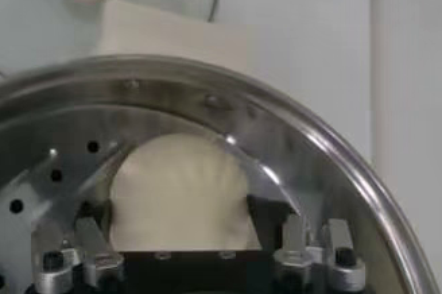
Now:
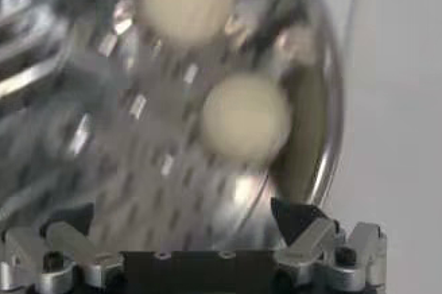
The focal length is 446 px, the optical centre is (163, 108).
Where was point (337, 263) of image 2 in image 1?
on the gripper
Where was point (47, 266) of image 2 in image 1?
on the gripper
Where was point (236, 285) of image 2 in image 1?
on the gripper
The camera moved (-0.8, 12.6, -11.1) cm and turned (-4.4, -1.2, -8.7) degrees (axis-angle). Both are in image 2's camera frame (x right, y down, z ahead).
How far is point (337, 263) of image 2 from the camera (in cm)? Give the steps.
Same point in image 1: it moves with the camera, so can't triangulate
Depth ≈ 15.6 cm
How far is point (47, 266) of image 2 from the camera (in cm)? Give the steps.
Same point in image 1: it moves with the camera, so can't triangulate
Depth ≈ 14.9 cm
